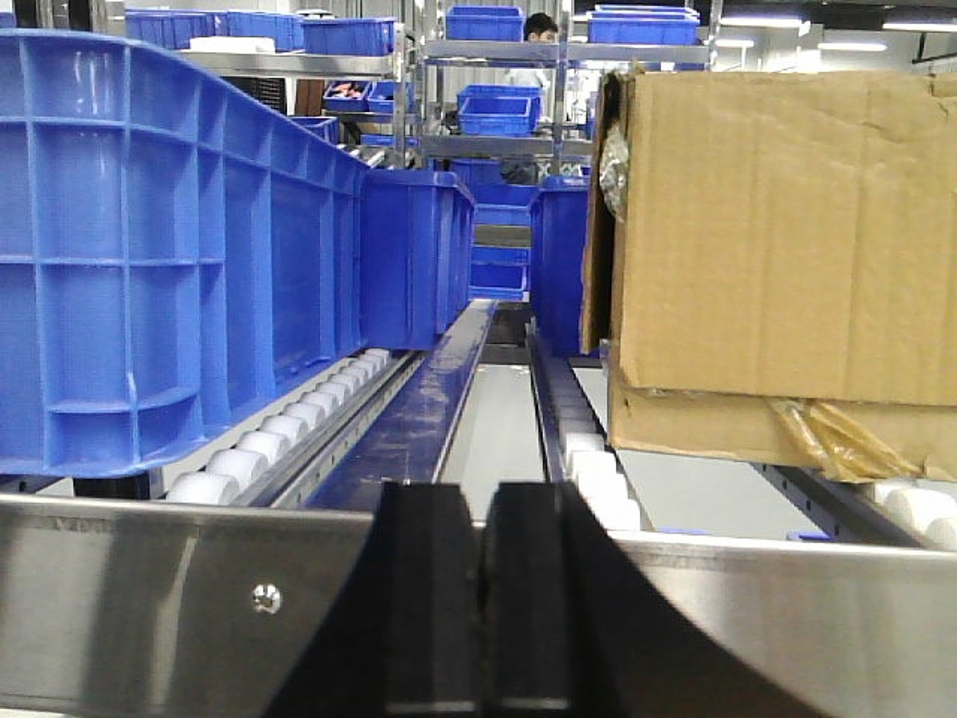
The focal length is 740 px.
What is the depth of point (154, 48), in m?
0.27
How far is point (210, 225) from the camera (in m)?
0.33
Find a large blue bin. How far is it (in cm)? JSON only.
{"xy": [165, 253], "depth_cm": 29.8}
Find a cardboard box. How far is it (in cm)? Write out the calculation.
Location: (776, 253)
Edges: (768, 74), (768, 462)
Size in the image = 462 - 74 = 388 px
Physical size: about 19.2 cm
Distance = focal length * physical size / size in the image = 740 * 19.2 / 388 = 36.6 cm
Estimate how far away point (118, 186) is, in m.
0.28
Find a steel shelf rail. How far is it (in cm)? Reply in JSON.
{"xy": [180, 599], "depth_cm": 23.6}
